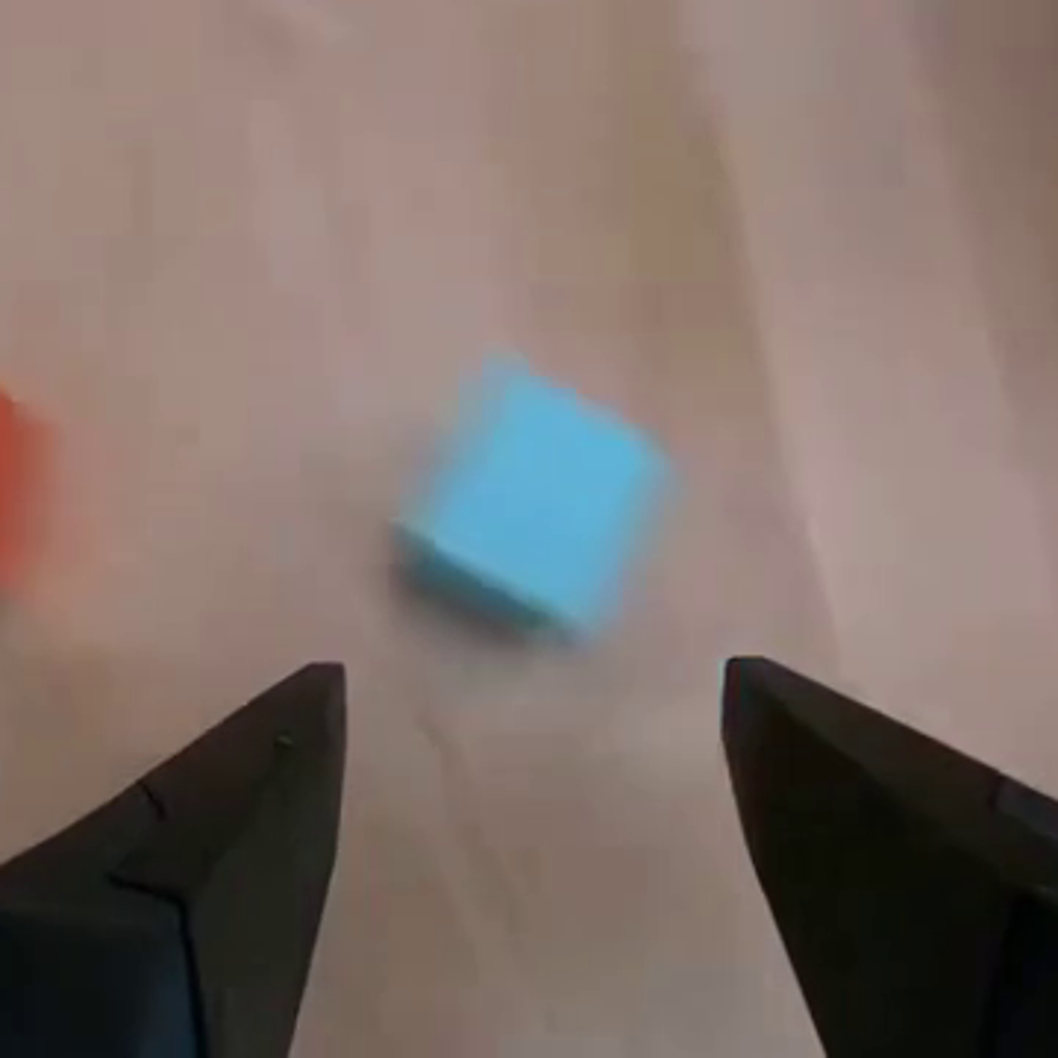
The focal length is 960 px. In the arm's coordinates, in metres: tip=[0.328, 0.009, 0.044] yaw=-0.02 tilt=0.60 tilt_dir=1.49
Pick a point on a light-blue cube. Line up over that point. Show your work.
Light-blue cube: at (530, 515)
Where the gripper would land: (490, 718)
Error right in the picture ≈ 0.002 m
Error up in the picture ≈ 0.026 m
Picture right, in the arm's axes = (cos(yaw), sin(yaw)) = (cos(-0.02), sin(-0.02)) = (1.000, -0.020)
Picture up, in the arm's axes = (-sin(yaw), cos(yaw)) = (0.020, 1.000)
Move = error right × picture right + error up × picture up = 0.002 × (1.000, -0.020) + 0.026 × (0.020, 1.000) = (0.003, 0.026) m
Goal = tip + move = (0.328, 0.009) + (0.003, 0.026) = (0.331, 0.035) m
Length of the move = √(0.003² + 0.026²) = 0.026 m
Already lined up (within 0.02 m)? 0.026 ≥ 0.02, so no
